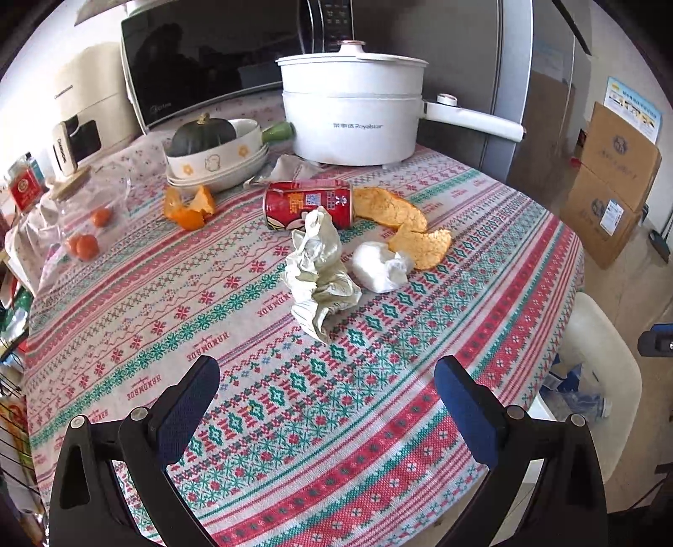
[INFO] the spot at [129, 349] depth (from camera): 18.6 cm
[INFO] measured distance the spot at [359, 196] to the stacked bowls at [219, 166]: 19.1 cm
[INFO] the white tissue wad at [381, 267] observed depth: 18.3 cm
